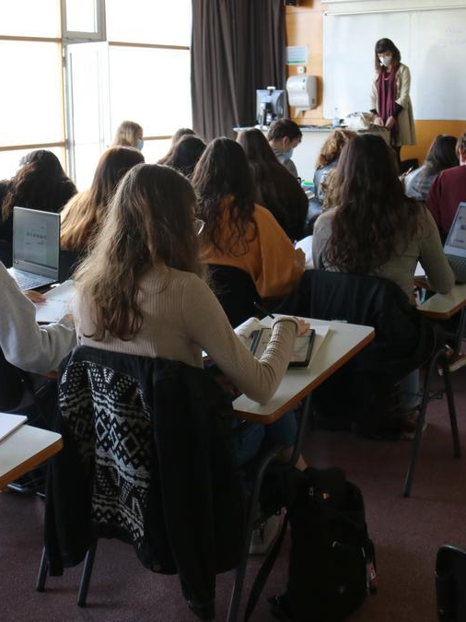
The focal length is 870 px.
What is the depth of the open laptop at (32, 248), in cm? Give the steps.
Edges: (32, 209), (31, 290)
Real span ~ 34.1 cm
Span in the image = sqrt((32 - 31)**2 + (290 - 209)**2) = 81 px
Distance = focal length * real span / span in the image = 870 * 34.1 / 81 = 366.3 cm
